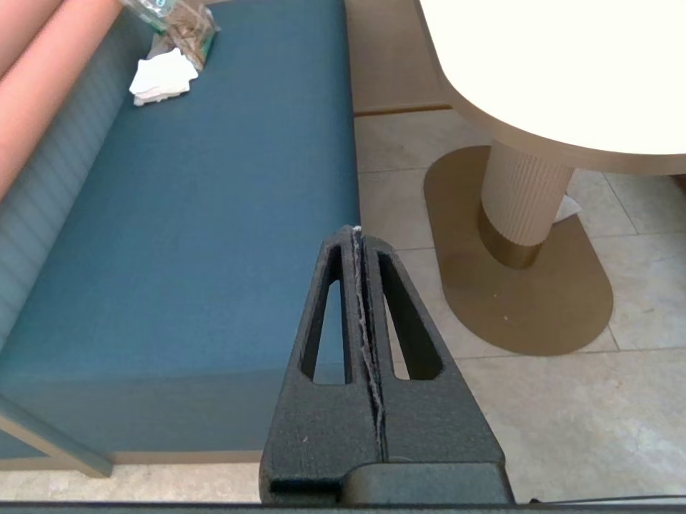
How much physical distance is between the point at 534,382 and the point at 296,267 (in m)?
0.640

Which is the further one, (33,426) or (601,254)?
(601,254)

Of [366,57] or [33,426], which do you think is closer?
[33,426]

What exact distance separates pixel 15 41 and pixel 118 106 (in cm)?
34.0

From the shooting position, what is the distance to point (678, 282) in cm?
115.4

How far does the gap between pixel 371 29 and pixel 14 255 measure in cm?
122.0

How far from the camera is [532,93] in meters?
0.404

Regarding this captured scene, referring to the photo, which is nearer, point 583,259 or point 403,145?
point 583,259

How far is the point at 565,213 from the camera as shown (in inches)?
51.03

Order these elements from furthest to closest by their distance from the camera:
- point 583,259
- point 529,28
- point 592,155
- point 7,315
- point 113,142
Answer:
point 583,259, point 113,142, point 7,315, point 529,28, point 592,155

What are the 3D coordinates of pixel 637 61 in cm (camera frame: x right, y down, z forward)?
(26.1, -17.5, 42.9)

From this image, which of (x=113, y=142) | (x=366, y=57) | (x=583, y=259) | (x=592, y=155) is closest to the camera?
(x=592, y=155)

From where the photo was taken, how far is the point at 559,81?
41.4cm

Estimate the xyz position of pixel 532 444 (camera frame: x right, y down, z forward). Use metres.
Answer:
(0.373, 0.369, 0.930)

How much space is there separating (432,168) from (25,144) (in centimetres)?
110.4

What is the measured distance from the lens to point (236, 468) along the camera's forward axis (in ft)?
2.976

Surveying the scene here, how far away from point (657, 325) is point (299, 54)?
102.0cm

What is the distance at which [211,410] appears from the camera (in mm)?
656

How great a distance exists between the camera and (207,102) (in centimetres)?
95.8

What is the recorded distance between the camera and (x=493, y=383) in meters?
1.014

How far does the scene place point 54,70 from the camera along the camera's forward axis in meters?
0.717

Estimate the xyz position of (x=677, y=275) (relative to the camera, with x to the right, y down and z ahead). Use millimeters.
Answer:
(806, 46, 1166)

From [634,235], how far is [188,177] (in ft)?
3.705
